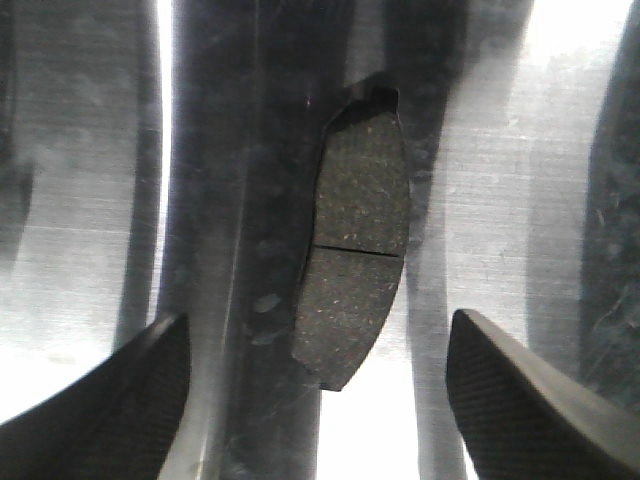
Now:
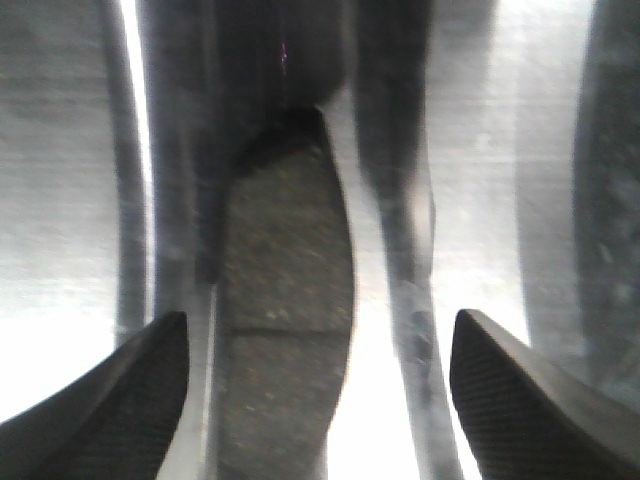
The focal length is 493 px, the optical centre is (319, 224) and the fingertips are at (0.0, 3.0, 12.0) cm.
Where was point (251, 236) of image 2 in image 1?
[340, 174]
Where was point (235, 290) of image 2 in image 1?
[322, 215]
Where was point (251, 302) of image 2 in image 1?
[332, 225]
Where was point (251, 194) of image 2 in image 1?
[345, 143]
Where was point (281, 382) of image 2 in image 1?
[345, 291]
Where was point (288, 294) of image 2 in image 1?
[360, 221]
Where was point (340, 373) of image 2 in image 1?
[392, 289]
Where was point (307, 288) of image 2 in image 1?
[375, 217]
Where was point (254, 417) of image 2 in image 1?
[321, 319]
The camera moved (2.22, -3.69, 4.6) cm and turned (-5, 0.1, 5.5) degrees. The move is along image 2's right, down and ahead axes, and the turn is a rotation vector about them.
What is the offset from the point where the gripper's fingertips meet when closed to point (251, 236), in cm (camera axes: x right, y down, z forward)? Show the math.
Same point in image 1: (340, 174)
Lens distortion: small
With the camera's turn undone = (340, 174) rotated by (5, -0.1, -5.5) degrees = (332, 128)
Parallax in y = 128 - 236 = -108 px
Pixels from centre = 128 - 224 = -96 px
Depth = (focal length * move down - pixels from centre * move ahead) / parallax = (493 * (-3.69) - (-96) * 4.6) / (-108) = (-1819.17 - (-441.6)) / (-108) = -1377.57 / (-108) = 12.8 cm
Right of the camera = (x - centre x) * depth / focal length = (251 - 319) * 12.8 / 493 = -1.8 cm
Down from the camera = (y - centre y) * depth / focal length = (236 - 224) * 12.8 / 493 = 0.3 cm
Offset = (right, down, depth) - fingertips = (-1.8, 0.3, 12.8) - (0.0, 3.0, 12.0) = (-1.8, -2.7, 0.8) cm
Between the fingers? no
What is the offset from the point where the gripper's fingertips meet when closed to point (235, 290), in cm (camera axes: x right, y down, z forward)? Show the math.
Same point in image 1: (322, 215)
Lens distortion: small
With the camera's turn undone = (322, 215) rotated by (5, -0.1, -5.5) degrees = (318, 172)
Parallax in y = 172 - 290 = -118 px
Pixels from centre = 172 - 224 = -52 px
Depth = (focal length * move down - pixels from centre * move ahead) / parallax = (493 * (-3.69) - (-52) * 4.6) / (-118) = (-1819.17 - (-239.2)) / (-118) = -1579.97 / (-118) = 13.4 cm
Right of the camera = (x - centre x) * depth / focal length = (235 - 319) * 13.4 / 493 = -2.3 cm
Down from the camera = (y - centre y) * depth / focal length = (290 - 224) * 13.4 / 493 = 1.8 cm
Offset = (right, down, depth) - fingertips = (-2.3, 1.8, 13.4) - (0.0, 3.0, 12.0) = (-2.3, -1.2, 1.4) cm
Between the fingers? no
